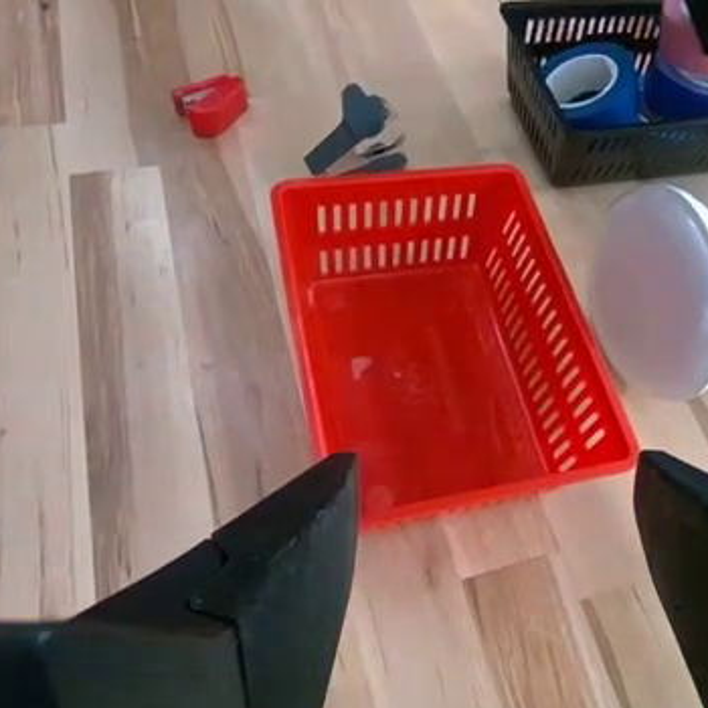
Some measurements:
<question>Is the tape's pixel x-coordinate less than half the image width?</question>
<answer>No</answer>
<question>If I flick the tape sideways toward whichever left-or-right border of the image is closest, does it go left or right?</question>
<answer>Right</answer>
